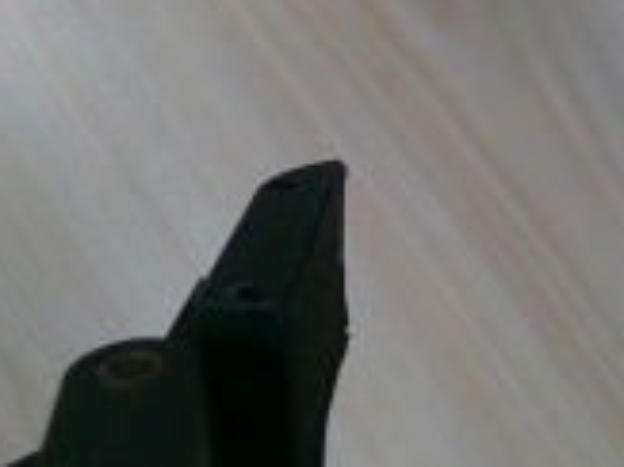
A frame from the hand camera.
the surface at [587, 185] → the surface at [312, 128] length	3.3 inches
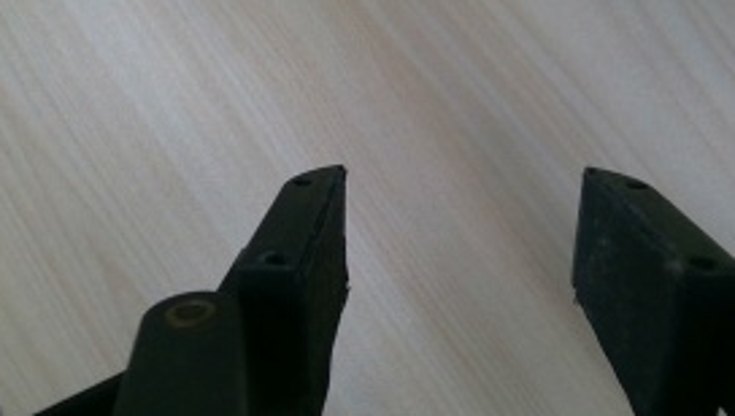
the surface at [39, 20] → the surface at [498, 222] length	6.6 inches
